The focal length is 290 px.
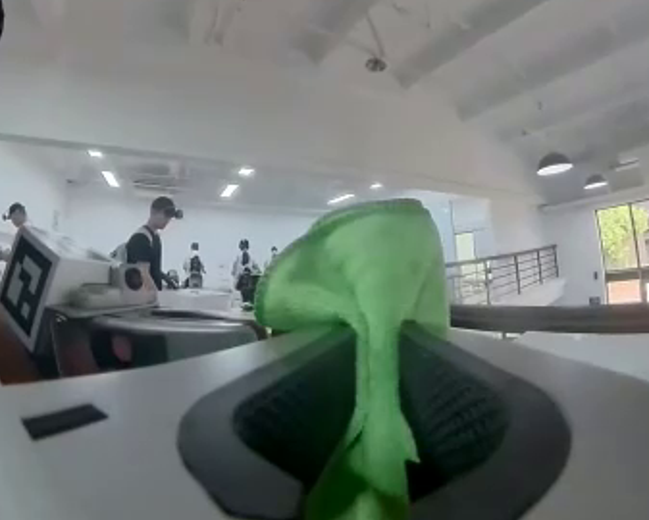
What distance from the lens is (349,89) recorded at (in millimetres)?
3103

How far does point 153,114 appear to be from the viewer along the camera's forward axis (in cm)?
225.0

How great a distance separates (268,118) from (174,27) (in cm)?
133.6

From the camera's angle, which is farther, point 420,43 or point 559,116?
point 559,116

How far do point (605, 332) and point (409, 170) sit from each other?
3329 mm

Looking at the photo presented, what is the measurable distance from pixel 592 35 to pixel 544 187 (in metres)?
3.46

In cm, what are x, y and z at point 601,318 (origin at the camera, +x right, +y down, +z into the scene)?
(60.4, 17.3, 49.5)

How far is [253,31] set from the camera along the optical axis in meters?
2.34

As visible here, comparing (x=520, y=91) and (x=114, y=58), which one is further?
(x=520, y=91)

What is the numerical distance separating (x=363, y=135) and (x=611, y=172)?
477.0 centimetres

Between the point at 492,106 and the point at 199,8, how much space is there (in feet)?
13.01

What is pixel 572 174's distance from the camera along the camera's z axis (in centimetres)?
425.7

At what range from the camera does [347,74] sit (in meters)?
3.06

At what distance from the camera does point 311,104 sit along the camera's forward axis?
2.90 m

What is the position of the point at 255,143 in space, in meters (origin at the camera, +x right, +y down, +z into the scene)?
(-0.704, -1.101, 2.677)

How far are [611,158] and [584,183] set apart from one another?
70.6cm

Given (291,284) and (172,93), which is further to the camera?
(172,93)

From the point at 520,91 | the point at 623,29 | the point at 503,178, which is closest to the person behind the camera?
the point at 623,29

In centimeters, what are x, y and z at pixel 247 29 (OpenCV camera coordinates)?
(-86.1, -220.0, 229.5)

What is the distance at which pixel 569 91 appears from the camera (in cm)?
270.9

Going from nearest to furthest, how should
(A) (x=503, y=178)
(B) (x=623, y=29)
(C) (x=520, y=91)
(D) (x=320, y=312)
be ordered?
(D) (x=320, y=312) < (B) (x=623, y=29) < (C) (x=520, y=91) < (A) (x=503, y=178)

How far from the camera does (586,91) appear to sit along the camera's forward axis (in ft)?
8.50

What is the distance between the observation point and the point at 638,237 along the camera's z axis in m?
3.52
